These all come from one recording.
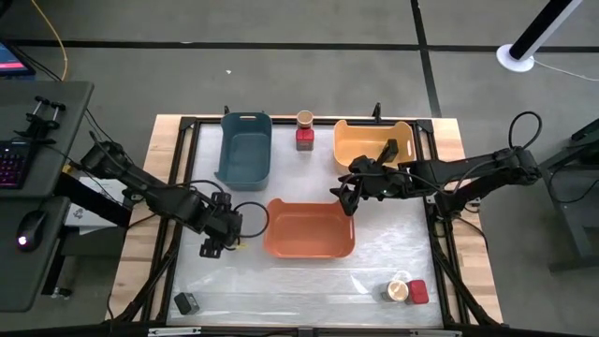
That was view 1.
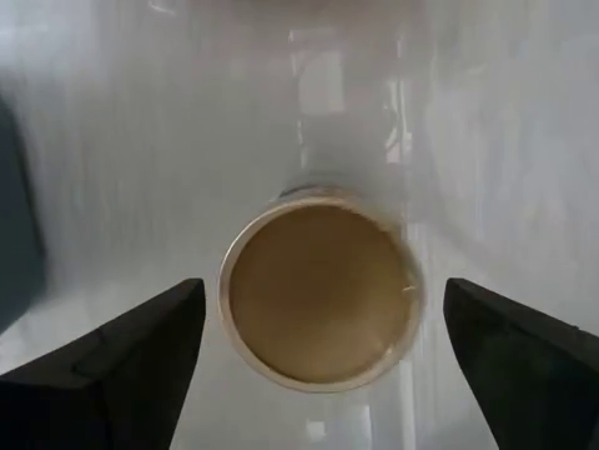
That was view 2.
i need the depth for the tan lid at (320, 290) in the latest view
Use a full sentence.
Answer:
Looking through the camera, the tan lid at (320, 290) in the latest view is about 11.1 centimetres away.
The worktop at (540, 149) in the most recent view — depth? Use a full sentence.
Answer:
The camera sees the worktop at (540, 149) in the most recent view at a depth of 20.5 centimetres.
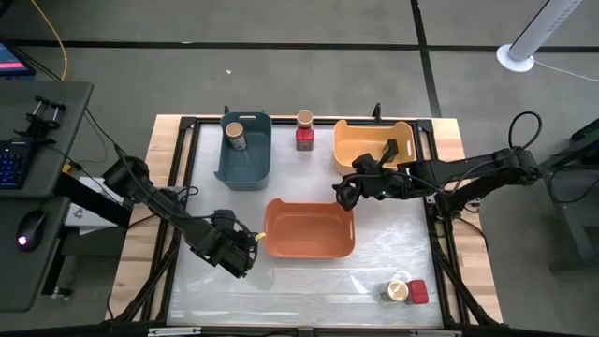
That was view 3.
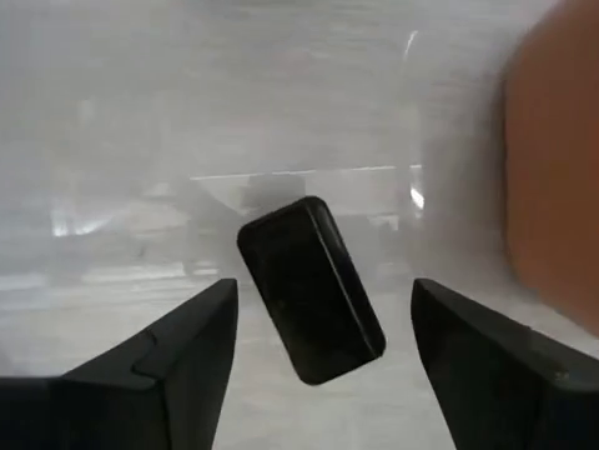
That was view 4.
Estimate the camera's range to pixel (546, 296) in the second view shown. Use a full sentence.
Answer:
Pixel (546, 296) in the second view shown has a depth from the camera of 22.0 centimetres.
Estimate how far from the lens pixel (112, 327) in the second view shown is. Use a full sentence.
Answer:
The distance from the camera to pixel (112, 327) in the second view shown is 7.5 centimetres.
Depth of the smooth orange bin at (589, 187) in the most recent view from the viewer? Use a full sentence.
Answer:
The smooth orange bin at (589, 187) in the most recent view is at a depth of 14.0 centimetres.
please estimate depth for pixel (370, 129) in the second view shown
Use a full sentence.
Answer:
Looking through the camera, pixel (370, 129) in the second view shown is about 20.9 centimetres away.
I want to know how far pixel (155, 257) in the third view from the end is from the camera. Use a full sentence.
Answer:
Measured from the camera, pixel (155, 257) in the third view from the end is 23.1 centimetres away.
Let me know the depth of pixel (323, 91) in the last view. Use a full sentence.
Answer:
Along the camera's viewing axis, pixel (323, 91) in the last view is 20.5 centimetres out.
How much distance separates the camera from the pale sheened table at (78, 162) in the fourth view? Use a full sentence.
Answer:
The distance from the camera to the pale sheened table at (78, 162) in the fourth view comes out to 20.0 centimetres.
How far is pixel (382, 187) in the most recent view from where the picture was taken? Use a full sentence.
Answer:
The estimated depth of pixel (382, 187) in the most recent view from the camera is 21.0 centimetres.
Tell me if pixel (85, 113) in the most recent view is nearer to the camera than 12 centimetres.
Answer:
no
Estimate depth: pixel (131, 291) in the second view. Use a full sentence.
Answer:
Measured from the camera, pixel (131, 291) in the second view is 23.7 centimetres away.
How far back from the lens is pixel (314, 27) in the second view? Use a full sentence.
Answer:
Pixel (314, 27) in the second view lies at roughly 20.0 centimetres from the camera.
